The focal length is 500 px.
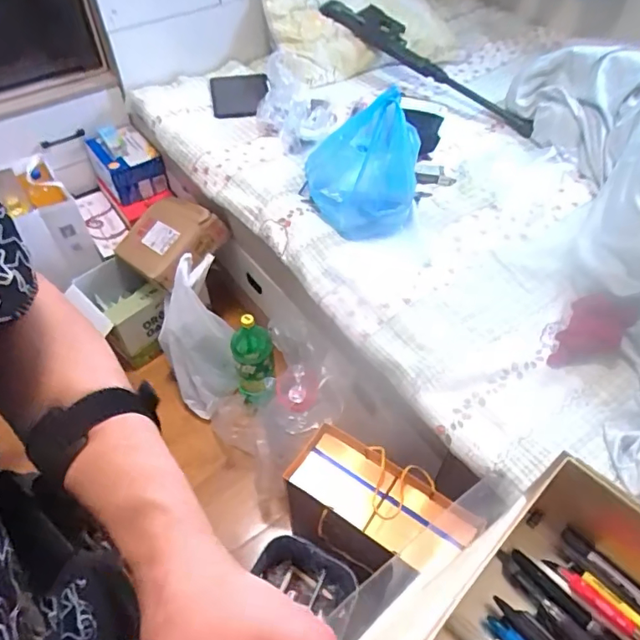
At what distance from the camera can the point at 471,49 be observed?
1.476m

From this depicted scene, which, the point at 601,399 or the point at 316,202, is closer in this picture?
the point at 601,399

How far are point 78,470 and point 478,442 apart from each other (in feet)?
2.278

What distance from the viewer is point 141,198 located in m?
1.540

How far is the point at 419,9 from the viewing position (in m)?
1.352

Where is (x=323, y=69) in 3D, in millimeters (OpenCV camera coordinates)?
(10, -750, 1510)

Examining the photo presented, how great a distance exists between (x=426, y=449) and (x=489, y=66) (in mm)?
1142

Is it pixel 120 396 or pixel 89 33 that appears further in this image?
pixel 89 33

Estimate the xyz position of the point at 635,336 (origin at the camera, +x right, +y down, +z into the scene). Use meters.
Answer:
(0.555, 0.030, 0.887)

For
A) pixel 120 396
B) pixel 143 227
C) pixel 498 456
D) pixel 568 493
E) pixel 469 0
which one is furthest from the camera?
pixel 469 0

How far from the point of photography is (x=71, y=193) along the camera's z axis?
1.535m

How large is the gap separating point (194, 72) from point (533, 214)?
40.87 inches

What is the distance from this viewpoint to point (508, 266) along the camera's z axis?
42.01 inches

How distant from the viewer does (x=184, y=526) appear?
22.8 centimetres

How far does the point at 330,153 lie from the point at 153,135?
64.8 centimetres

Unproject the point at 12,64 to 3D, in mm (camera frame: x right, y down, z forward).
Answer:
(-903, -750, 1477)

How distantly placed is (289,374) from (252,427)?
342 millimetres

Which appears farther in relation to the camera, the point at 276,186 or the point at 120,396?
the point at 276,186

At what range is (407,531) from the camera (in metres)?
0.843

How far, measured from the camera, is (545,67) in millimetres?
1237

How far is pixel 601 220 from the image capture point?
3.430ft

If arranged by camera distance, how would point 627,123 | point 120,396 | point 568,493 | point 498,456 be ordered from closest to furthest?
point 120,396
point 568,493
point 498,456
point 627,123

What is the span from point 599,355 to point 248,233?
0.805 meters
